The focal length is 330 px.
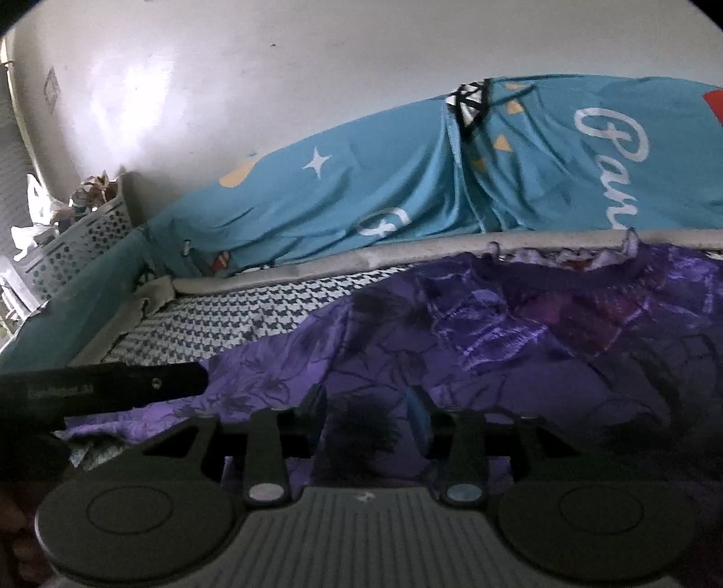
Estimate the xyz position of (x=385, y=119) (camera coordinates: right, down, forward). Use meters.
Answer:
(0.025, -0.233, 0.357)

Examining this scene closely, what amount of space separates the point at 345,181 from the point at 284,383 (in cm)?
25.8

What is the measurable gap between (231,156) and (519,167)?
1.649ft

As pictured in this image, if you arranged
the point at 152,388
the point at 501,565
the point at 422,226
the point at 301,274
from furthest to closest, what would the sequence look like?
the point at 301,274 > the point at 422,226 > the point at 152,388 > the point at 501,565

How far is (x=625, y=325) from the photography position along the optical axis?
7.01 inches

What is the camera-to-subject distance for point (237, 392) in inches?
11.38

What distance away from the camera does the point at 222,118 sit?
1.653 ft

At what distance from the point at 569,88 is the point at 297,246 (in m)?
0.41

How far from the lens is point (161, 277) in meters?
0.65

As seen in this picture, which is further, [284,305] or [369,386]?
[284,305]

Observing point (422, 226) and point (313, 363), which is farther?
point (422, 226)

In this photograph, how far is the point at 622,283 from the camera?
20.0cm

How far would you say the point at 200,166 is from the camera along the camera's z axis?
58.8 cm

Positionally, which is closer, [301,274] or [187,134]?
[301,274]

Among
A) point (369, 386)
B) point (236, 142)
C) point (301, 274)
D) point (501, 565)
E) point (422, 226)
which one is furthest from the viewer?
point (236, 142)

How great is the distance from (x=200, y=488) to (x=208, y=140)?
2.206ft

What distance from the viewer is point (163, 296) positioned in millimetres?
589

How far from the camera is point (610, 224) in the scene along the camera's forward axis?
270 mm

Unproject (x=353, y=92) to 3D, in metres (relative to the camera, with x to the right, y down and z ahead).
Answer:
(-0.016, -0.314, 0.404)

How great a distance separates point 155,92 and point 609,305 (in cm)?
84.6

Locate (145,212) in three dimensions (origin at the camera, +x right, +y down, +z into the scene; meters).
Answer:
(-0.596, -0.276, 0.749)

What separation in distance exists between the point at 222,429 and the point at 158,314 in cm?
59.9

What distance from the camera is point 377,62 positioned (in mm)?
364
